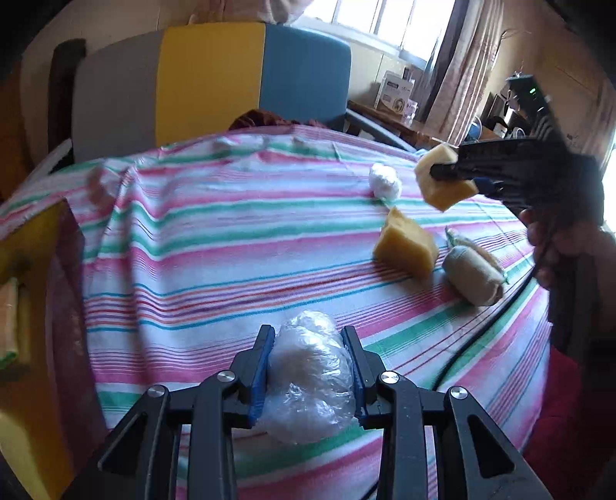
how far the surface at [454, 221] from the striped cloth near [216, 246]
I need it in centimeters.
36.3cm

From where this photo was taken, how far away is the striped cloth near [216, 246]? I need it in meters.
0.193m

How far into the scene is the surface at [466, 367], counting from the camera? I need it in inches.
6.2in

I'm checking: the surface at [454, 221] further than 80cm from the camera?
no

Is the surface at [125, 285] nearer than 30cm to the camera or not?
yes

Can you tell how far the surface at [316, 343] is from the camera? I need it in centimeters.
9.6cm

